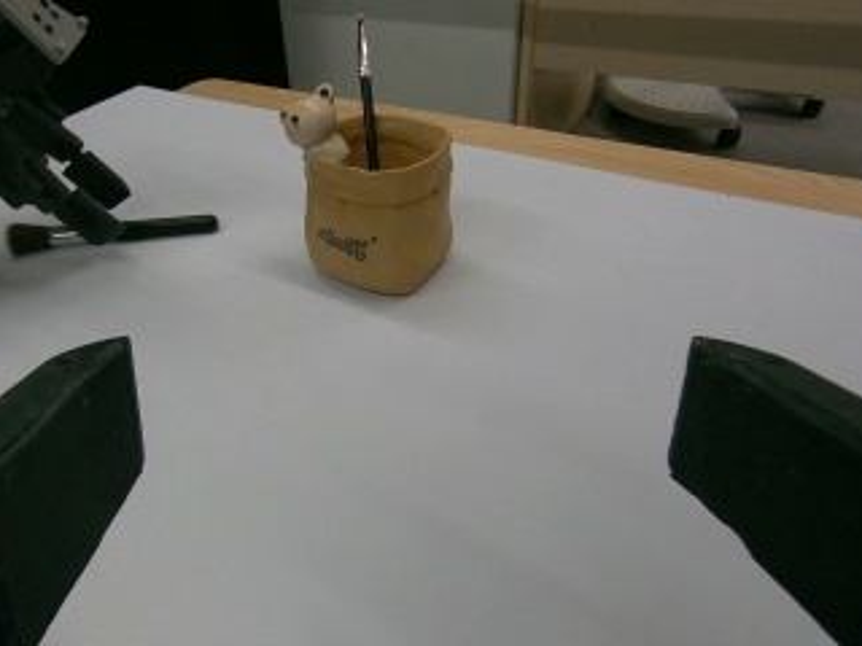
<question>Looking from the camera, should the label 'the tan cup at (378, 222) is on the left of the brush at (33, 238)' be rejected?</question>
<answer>Yes.</answer>
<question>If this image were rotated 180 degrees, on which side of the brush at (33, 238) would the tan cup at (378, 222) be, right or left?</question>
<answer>Left.</answer>
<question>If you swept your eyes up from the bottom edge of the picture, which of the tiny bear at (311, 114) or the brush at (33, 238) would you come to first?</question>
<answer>The brush.</answer>
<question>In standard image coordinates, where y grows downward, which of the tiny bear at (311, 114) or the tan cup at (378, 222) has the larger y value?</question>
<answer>The tan cup.</answer>
